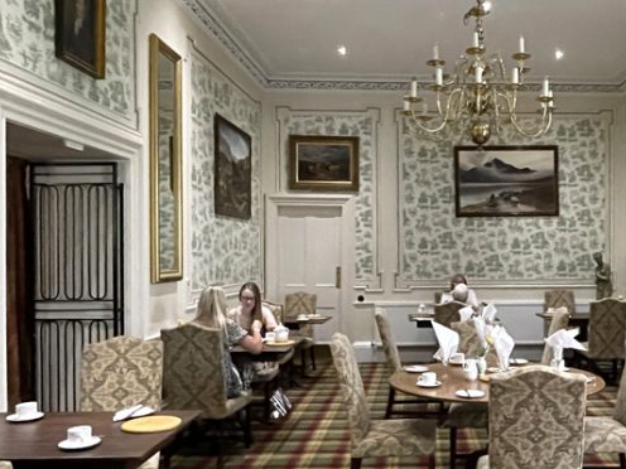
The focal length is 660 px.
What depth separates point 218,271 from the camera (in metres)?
7.10

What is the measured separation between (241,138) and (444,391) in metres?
4.93

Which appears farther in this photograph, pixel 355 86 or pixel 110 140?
pixel 355 86

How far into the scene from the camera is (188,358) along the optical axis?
14.9 ft

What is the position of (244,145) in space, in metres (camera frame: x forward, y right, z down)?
(8.04, -0.78, -1.05)

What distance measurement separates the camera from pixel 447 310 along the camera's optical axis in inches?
259

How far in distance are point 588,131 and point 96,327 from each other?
6737mm

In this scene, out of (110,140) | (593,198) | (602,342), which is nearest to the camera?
(110,140)

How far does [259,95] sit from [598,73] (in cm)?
443

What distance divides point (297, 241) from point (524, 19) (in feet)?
13.8

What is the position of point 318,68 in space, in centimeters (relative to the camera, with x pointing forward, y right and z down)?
(852, 9, -212)

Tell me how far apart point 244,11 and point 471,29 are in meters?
2.26

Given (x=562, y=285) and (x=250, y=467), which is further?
(x=562, y=285)

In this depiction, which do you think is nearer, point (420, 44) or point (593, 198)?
point (420, 44)

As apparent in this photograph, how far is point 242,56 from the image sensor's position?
7.72 m

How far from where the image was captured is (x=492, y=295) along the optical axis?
28.9ft

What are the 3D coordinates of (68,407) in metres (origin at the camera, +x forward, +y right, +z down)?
(5.05, -1.71, 1.24)

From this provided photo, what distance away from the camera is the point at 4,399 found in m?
3.63

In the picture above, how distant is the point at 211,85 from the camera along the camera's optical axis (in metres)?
6.91

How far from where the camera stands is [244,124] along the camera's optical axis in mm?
8144

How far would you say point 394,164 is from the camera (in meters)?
8.89

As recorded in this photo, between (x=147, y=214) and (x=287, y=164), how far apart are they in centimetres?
395

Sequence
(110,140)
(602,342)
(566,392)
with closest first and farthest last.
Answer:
1. (566,392)
2. (110,140)
3. (602,342)
